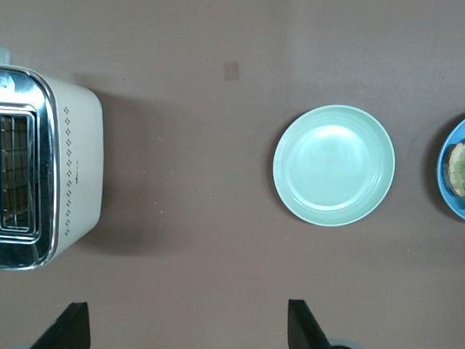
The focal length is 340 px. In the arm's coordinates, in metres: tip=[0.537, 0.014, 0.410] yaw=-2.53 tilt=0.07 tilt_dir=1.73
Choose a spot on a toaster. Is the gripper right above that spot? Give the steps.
Toaster: pixel (42, 121)
Where the gripper would land: (213, 180)
Offset right in the picture ≈ -0.192 m
Offset up in the picture ≈ 0.099 m
Picture right, in the arm's axes = (cos(yaw), sin(yaw)) = (cos(-2.53), sin(-2.53)) = (-0.819, -0.574)
Picture up, in the arm's axes = (-sin(yaw), cos(yaw)) = (0.574, -0.819)
Move = offset right × picture right + offset up × picture up = -0.192 × (-0.819, -0.574) + 0.099 × (0.574, -0.819) = (0.214, 0.029) m
New position = tip + move = (0.537, 0.014) + (0.214, 0.029) = (0.751, 0.043) m
Distance to move = √(0.214² + 0.029²) = 0.216 m
Lined up (within 0.02 m)? 0.216 ≥ 0.02, so no
